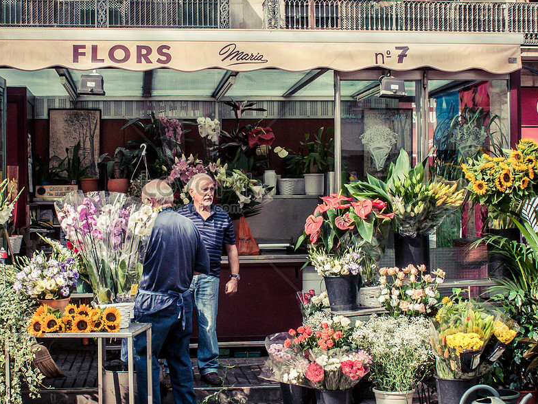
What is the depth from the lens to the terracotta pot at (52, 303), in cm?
461.7
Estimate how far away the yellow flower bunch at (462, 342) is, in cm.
417.2
